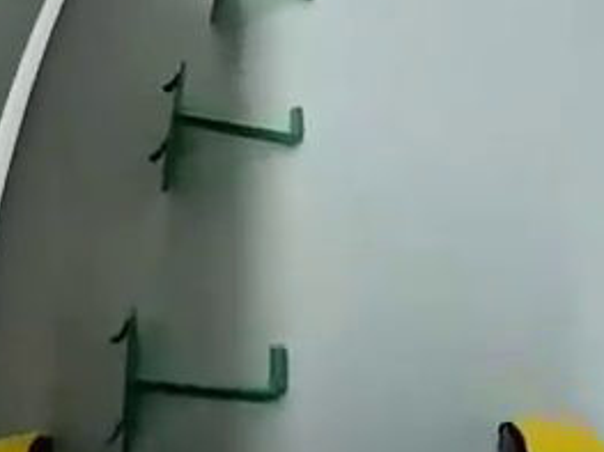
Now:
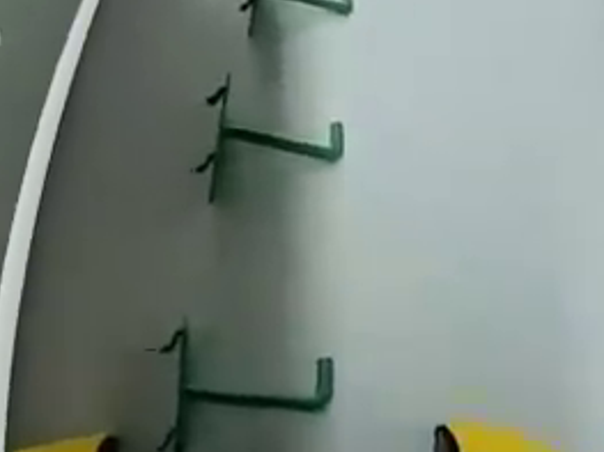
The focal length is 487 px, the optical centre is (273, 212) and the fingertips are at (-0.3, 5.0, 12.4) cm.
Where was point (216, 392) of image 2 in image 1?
[166, 383]
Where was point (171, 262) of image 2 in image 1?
[124, 252]
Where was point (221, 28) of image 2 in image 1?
[187, 16]
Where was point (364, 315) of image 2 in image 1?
[323, 302]
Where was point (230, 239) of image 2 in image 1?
[183, 228]
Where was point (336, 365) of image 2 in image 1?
[291, 355]
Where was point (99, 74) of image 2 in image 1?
[65, 67]
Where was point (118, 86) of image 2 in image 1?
[80, 77]
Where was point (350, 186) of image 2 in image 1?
[310, 172]
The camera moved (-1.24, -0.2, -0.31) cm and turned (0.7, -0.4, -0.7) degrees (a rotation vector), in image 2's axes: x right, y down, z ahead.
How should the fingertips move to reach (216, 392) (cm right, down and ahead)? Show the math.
Same point in image 1: (166, 383)
Lens distortion: too large to triangulate
Depth by eye ≈ 12.7 cm
Right of the camera ≈ -1.6 cm
Down from the camera ≈ 5.0 cm
Offset = (right, down, depth) − fingertips = (-1.6, 5.0, 12.7) − (-0.3, 5.0, 12.4) = (-1.3, 0.0, 0.3) cm
Between the fingers? yes
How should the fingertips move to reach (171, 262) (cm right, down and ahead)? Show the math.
Same point in image 1: (124, 252)
Lens distortion: small
Corrected for the turn = (124, 252) rotated by (-0.7, 0.4, 0.7) degrees = (127, 256)
Shift in x = 127 − 171 = -44 px
Pixels from centre = 127 − 273 = -146 px
Depth = (focal length × move right − pixels from centre × move ahead) / shift = (487 × (-1.24) − (-146) × (-0.31)) / (-44) = (-603.88 − 45.26) / (-44) = -649.14 / (-44) = 14.8 cm
Right of the camera = (x − centre x) × depth / focal length = (171 − 273) × 14.8 / 487 = -3.1 cm
Down from the camera = (y − centre y) × depth / focal length = (262 − 212) × 14.8 / 487 = 1.5 cm
Offset = (right, down, depth) − fingertips = (-3.1, 1.5, 14.8) − (-0.3, 5.0, 12.4) = (-2.8, -3.5, 2.4) cm
Between the fingers? no
